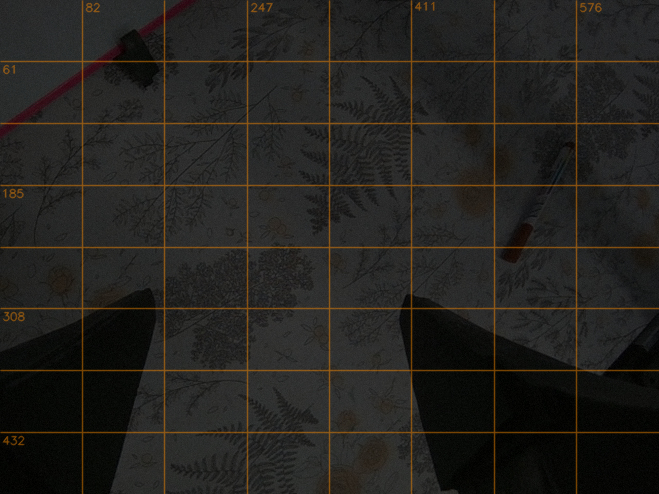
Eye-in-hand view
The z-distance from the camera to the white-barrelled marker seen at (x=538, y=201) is 42 cm.
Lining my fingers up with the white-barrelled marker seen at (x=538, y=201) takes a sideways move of 25 cm right.
